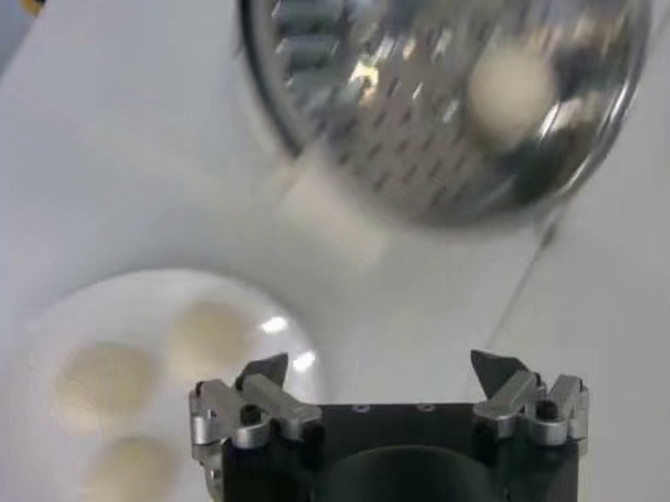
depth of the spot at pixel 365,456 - 5.3 inches
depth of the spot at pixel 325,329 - 19.4 inches
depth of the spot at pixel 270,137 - 18.1 inches
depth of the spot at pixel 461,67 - 13.6 inches
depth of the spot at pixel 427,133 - 13.9 inches
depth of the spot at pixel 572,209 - 21.6 inches
